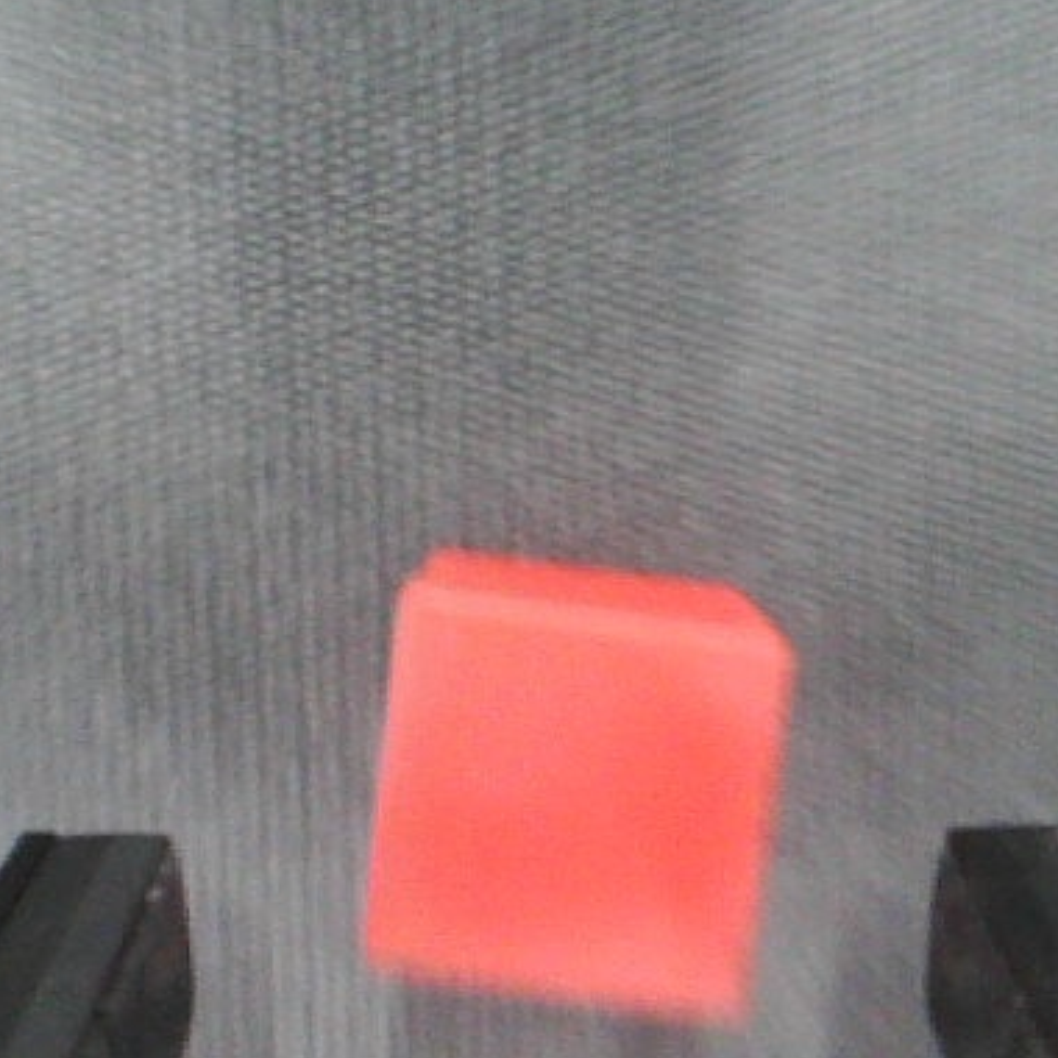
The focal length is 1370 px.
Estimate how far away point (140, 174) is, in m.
0.151
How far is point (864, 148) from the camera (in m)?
0.151
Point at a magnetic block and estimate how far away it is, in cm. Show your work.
Position in the image: (577, 786)
Edge pixels: (379, 760), (774, 810)
Apparent size = √((774 − 379)² + (810 − 760)²) = 398 px
True size ≈ 3.5 cm
Depth = focal length × true size ÷ apparent size = 1370 × 3.5 ÷ 398 = 12.0 cm
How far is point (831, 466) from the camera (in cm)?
15.4
